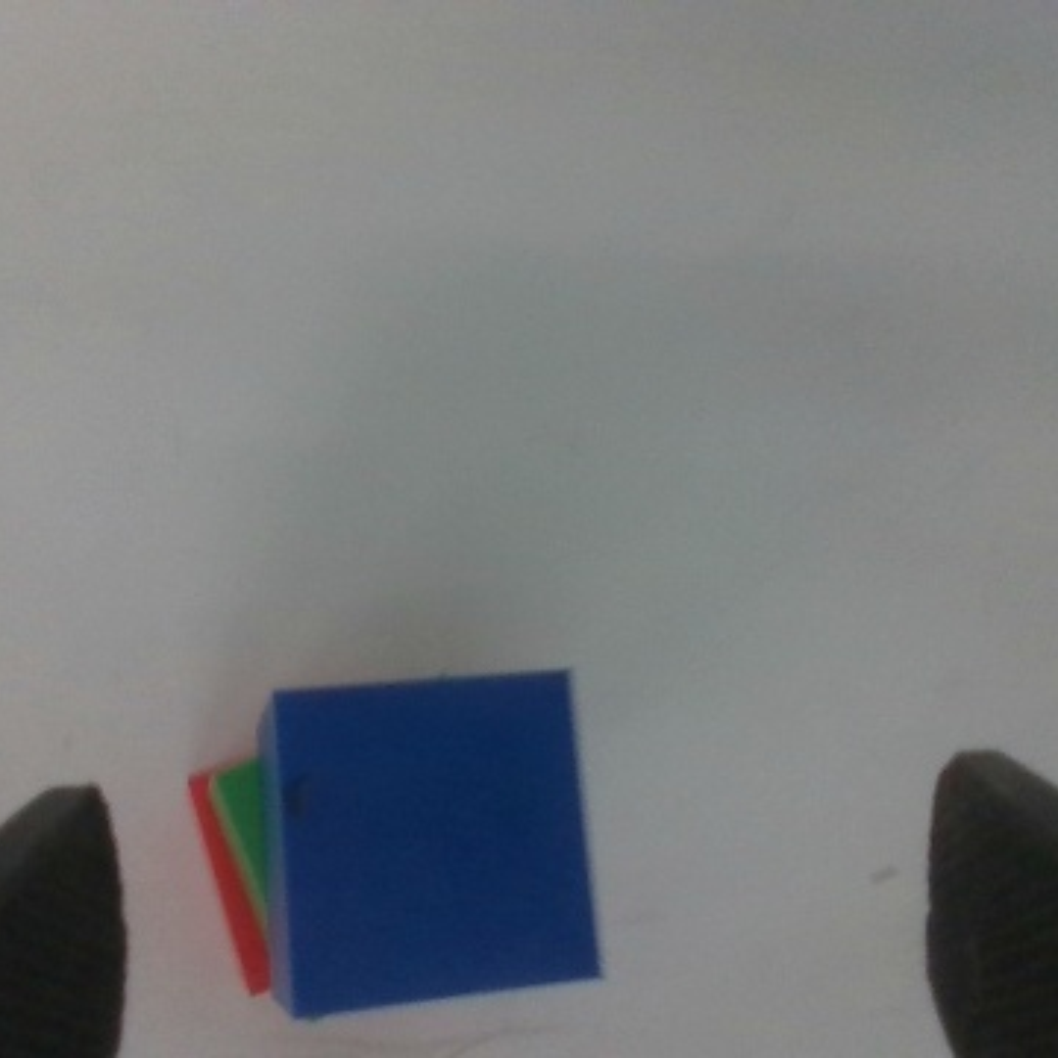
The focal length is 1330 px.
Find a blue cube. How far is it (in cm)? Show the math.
Pixel: (436, 839)
Edge pixels: (409, 684), (440, 997)
Span in the image = √((440 − 409)² + (997 − 684)²) = 315 px
Physical span ≈ 5.1 cm
Depth = focal length × physical span / span in the image = 1330 × 5.1 / 315 = 21.5 cm
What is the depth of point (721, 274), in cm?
43.1
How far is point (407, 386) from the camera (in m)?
0.399
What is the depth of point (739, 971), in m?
0.371
